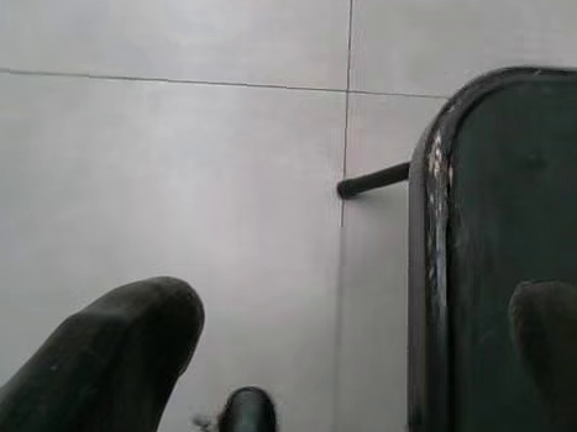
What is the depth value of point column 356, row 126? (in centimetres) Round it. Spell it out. Sixty-eight centimetres.
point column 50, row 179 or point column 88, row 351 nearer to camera Point column 88, row 351.
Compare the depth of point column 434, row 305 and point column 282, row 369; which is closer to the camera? Point column 434, row 305.
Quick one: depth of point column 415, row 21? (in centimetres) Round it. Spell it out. Sixty-nine centimetres.
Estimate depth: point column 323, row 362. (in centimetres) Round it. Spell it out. Sixty-five centimetres.
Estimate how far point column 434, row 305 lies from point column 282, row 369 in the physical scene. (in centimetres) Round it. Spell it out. Forty-five centimetres.
